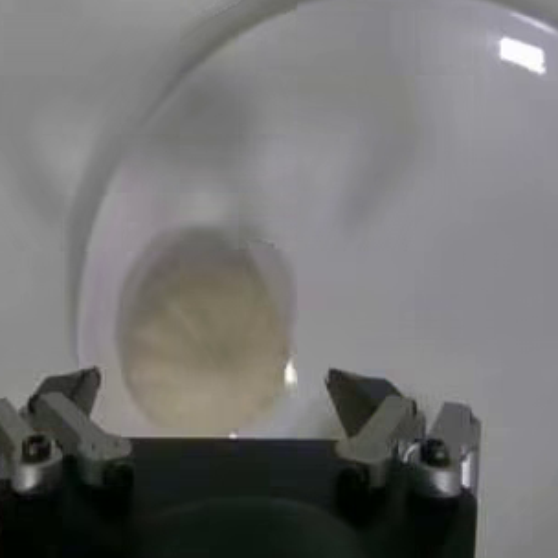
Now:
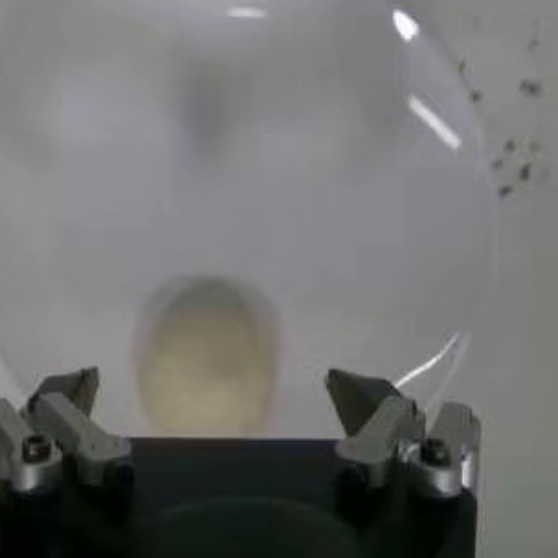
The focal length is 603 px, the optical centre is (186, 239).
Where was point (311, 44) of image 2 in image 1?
[465, 98]
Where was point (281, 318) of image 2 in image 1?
hidden
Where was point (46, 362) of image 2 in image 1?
hidden
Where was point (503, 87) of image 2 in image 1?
out of view
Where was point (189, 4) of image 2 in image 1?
[319, 69]
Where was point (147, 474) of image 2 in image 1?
on the gripper
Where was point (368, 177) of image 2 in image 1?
[543, 247]
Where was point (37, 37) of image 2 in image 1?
[147, 131]
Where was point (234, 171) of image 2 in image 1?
[384, 258]
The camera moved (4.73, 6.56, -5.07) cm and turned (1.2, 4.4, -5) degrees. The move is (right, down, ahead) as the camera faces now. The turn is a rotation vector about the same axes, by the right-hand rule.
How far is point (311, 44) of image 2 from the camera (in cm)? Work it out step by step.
Match in image 1: (465, 98)
Lens distortion: small
Without the rotation = (465, 98) rotated by (-1.2, -4.4, 5) degrees = (420, 137)
Shift in x = 420 − 311 = 109 px
Pixels from centre = 420 − 186 = 234 px
Depth = (focal length × move right − pixels from centre × move ahead) ÷ shift = (603 × 4.73 − 234 × (-5.07)) ÷ 109 = (2852.19 − (-1186.38)) ÷ 109 = 4038.57 ÷ 109 = 37.1 cm
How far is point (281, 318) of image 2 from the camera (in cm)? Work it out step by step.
Match in image 1: hidden, so can't triangulate
Depth ≈ 37.2 cm
